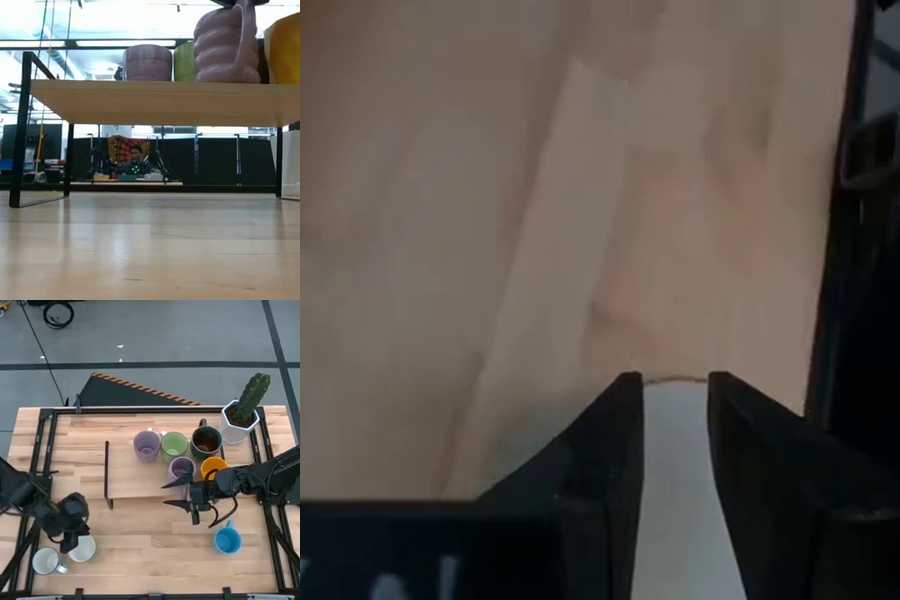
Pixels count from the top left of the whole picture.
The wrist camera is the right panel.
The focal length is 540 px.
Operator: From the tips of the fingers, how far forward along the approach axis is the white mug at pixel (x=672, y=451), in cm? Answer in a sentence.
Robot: The forward offset of the white mug at pixel (x=672, y=451) from the gripper's fingertips along the gripper's pointing direction is 4.0 centimeters.
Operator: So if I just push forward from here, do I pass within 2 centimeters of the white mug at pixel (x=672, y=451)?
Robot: no
